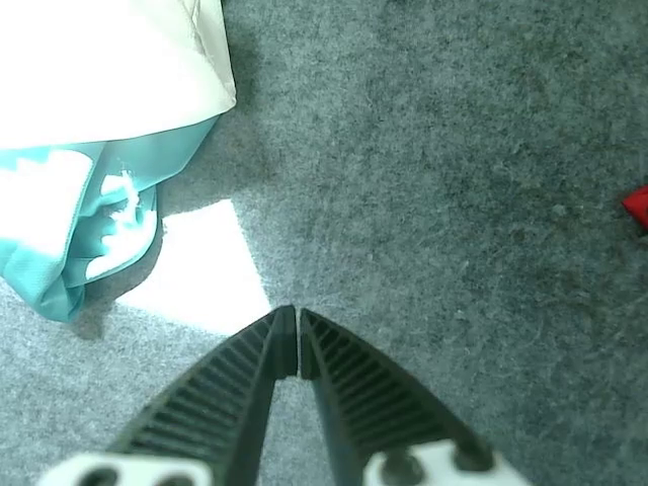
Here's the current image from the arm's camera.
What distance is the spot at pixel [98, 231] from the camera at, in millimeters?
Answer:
I'd say 254 mm.
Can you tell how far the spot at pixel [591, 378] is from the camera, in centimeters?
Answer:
It's 26.2 cm away.
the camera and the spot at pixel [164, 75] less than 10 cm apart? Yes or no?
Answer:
no
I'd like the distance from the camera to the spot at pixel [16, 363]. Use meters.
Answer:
The camera is 0.281 m from the spot at pixel [16, 363].
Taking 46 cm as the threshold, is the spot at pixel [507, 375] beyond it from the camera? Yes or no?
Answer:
no
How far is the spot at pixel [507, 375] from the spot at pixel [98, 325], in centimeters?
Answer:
Roughly 24.4 cm.
